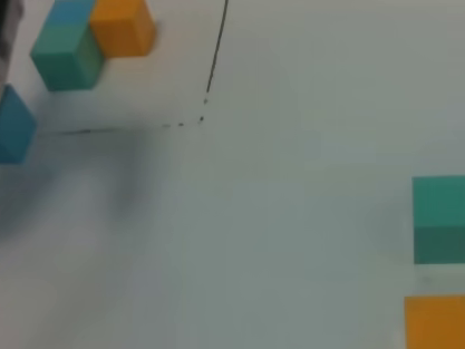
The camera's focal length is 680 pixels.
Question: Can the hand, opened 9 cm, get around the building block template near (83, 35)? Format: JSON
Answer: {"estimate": true}

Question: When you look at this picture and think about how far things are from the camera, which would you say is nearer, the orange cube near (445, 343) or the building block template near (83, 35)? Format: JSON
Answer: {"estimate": "orange cube"}

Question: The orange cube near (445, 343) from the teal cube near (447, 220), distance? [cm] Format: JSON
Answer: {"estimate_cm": 7.9}

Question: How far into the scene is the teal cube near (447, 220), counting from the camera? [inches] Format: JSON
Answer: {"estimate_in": 15.4}

